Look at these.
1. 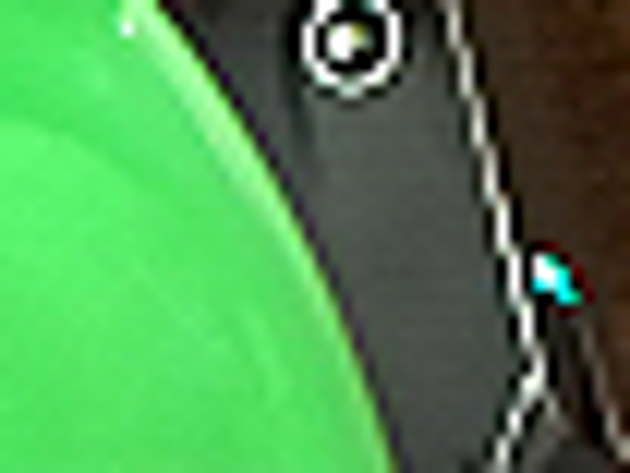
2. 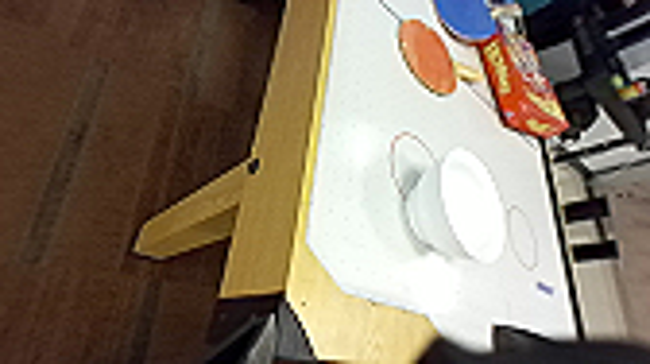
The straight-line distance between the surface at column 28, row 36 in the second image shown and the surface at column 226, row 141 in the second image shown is twenty-three inches.
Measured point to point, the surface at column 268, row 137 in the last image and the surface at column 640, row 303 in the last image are ninety-three inches apart.
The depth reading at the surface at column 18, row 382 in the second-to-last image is six inches.
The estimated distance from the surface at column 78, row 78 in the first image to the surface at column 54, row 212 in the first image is one inch.
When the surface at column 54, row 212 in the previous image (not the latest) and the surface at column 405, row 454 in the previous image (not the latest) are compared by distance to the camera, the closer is the surface at column 54, row 212 in the previous image (not the latest).
